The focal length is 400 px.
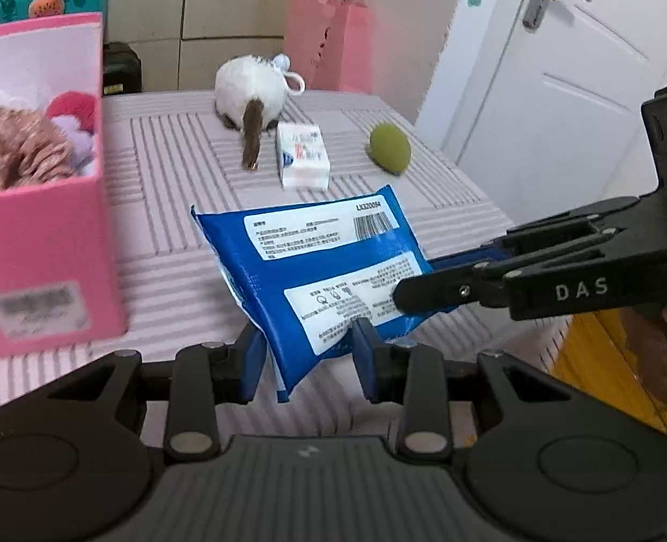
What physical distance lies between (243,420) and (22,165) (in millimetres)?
219

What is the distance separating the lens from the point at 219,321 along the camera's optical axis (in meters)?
0.23

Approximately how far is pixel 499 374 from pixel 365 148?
0.36 m

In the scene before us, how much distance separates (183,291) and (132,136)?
19.4 cm

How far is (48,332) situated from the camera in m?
0.17

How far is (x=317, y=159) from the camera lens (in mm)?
334

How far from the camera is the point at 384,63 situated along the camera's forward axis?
755 millimetres

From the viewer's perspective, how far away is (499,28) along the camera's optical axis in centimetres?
60.2

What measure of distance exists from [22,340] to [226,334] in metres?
0.12

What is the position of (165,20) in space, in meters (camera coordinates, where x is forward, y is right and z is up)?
(0.857, -0.449, 0.674)

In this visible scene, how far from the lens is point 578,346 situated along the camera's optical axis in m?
1.23

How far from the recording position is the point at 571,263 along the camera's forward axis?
130mm

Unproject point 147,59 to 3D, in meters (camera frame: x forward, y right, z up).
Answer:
(0.917, -0.516, 0.586)

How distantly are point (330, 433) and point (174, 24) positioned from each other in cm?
110.6

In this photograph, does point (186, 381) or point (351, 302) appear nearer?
point (186, 381)

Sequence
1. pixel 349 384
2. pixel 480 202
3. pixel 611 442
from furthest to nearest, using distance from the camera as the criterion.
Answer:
pixel 480 202, pixel 349 384, pixel 611 442

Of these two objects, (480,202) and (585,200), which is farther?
(585,200)

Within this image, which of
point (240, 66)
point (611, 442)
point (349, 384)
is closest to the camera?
point (611, 442)

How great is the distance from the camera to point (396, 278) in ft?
0.67

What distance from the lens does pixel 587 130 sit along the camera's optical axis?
35.80 inches

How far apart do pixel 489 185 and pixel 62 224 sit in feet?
3.16

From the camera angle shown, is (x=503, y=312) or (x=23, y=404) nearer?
(x=23, y=404)

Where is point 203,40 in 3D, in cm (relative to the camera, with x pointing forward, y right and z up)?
(96.5, -36.7, 65.6)
